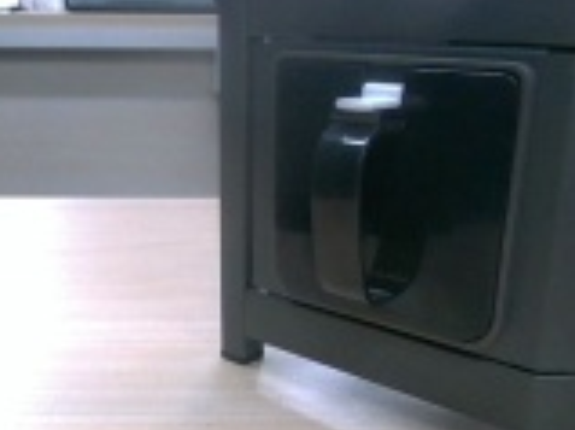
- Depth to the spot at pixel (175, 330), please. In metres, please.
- Maybe 0.324 metres.
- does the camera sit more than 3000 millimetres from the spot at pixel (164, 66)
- No
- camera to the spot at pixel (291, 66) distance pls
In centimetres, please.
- Maybe 24.6 centimetres.
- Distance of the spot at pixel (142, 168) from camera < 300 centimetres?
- Yes
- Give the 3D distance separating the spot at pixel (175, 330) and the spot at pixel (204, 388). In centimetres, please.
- Roughly 5.5 centimetres.
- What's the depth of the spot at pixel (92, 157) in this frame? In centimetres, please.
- Around 159.0 centimetres.
